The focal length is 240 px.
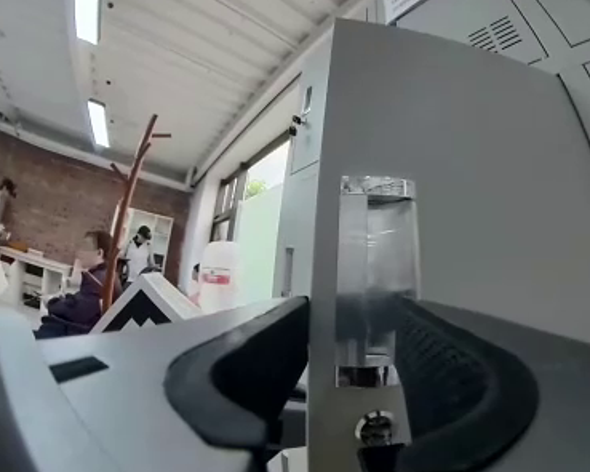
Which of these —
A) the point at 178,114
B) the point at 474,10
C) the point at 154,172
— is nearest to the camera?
the point at 474,10

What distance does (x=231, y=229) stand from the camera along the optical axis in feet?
11.281

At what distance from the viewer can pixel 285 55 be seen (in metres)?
1.724

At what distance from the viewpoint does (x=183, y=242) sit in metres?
4.576

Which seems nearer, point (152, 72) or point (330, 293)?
point (330, 293)

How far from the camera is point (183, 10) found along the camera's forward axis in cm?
134.7

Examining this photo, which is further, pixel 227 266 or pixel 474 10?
pixel 227 266

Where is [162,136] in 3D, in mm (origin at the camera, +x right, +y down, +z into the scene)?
(-603, -404, 981)

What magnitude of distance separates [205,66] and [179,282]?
3751mm

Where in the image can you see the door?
(477, 173)

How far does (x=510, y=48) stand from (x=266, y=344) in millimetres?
385

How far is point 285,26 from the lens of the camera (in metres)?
1.437

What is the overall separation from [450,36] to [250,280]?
2814mm

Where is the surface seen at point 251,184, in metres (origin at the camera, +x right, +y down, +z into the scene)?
(-0.595, -0.672, 3.253)

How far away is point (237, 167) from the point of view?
3596 mm

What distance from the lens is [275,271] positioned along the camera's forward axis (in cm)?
56.8

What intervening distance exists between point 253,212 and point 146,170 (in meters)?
2.730

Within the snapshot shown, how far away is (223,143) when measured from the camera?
3100 millimetres
